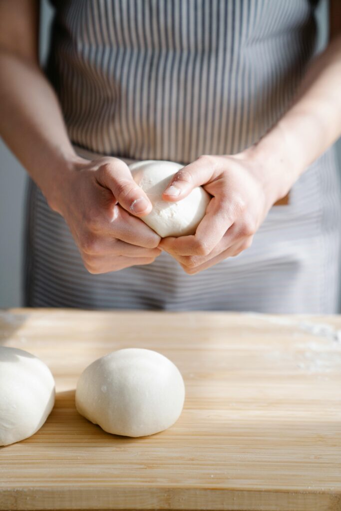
Hey, how wide's the dough ball at (x=131, y=392)? Give it in inches.
3.7 in

Estimate the distance between the camera and the dough ball at (x=131, y=392). Give it in inches.
28.4 in

